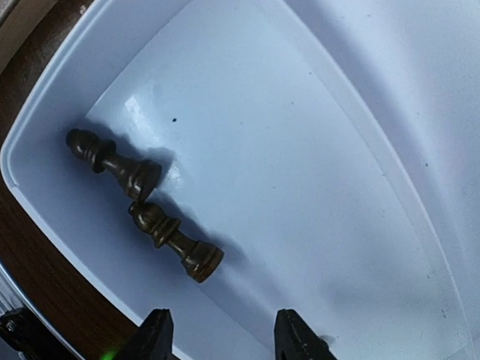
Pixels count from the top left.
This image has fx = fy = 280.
In the gripper's forward direction, the gap from the tips to the dark pawn @ (138,177) measures 3.2 centimeters.
With respect to the fingers, the white divided tray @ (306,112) is located on the right.
To aim the arm at the dark pawn @ (138,177), jog it 3.2 centimeters left and 4.5 centimeters up.
